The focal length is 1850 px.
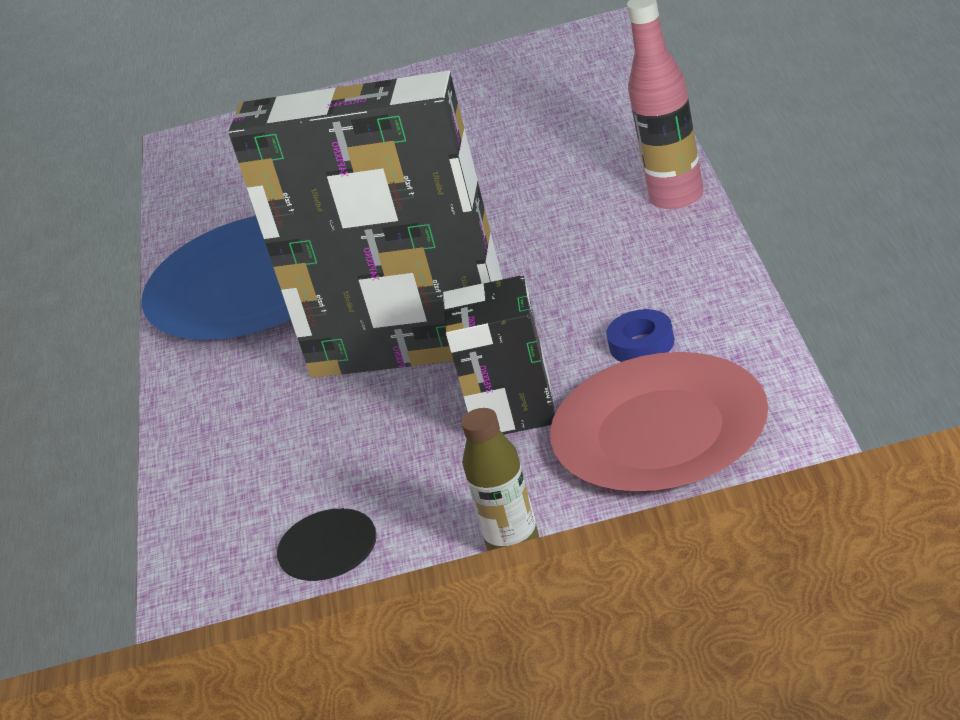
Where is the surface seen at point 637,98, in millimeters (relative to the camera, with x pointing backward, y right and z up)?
(-1926, 164, 271)

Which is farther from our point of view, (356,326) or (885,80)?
(885,80)

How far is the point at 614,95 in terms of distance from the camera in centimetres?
222.6

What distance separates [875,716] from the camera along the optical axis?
124.1 centimetres

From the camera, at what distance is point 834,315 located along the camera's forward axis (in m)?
2.853

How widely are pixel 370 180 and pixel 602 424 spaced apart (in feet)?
1.030

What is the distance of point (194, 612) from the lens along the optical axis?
1.630 m

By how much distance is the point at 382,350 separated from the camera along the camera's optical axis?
6.077ft

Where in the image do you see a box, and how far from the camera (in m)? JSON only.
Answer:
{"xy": [499, 353], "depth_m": 1.684}

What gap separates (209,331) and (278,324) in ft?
0.260

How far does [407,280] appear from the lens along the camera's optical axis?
179.8cm

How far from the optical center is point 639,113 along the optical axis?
1937 mm

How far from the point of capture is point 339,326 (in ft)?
6.035

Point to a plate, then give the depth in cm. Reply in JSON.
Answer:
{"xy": [659, 421], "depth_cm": 169.8}

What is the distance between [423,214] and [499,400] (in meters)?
0.192

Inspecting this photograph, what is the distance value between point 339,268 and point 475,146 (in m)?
0.453

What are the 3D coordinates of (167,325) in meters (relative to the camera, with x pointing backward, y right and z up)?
(-2.000, -0.337, 0.037)

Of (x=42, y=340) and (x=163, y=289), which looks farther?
(x=42, y=340)

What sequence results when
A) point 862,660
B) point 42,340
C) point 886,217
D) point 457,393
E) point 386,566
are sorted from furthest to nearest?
point 42,340
point 886,217
point 457,393
point 386,566
point 862,660
